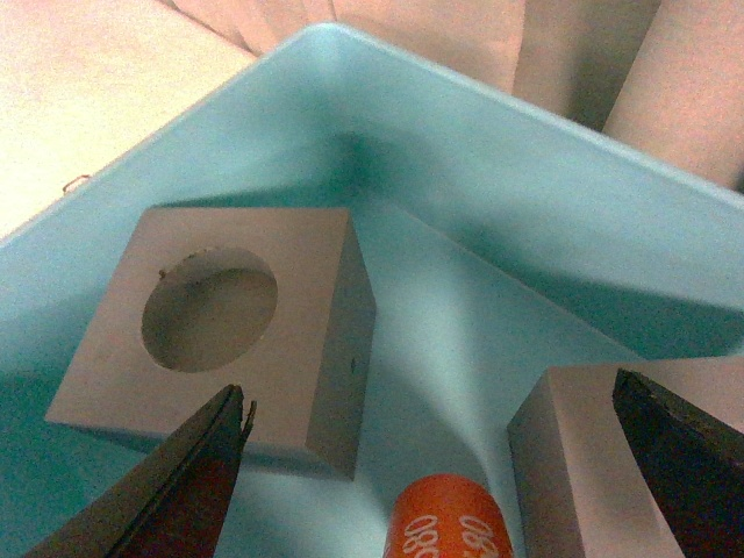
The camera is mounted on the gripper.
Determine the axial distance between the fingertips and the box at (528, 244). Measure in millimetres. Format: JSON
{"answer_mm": 134}
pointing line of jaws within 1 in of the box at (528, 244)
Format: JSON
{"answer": false}
